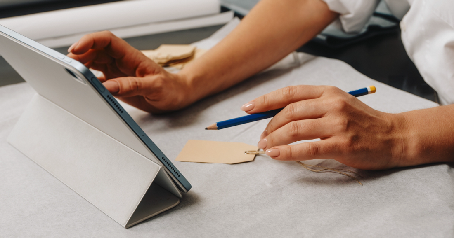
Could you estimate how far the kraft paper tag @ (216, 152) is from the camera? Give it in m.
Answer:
0.398 meters
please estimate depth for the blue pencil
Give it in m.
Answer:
0.362 meters
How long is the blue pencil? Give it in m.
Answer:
0.159 meters
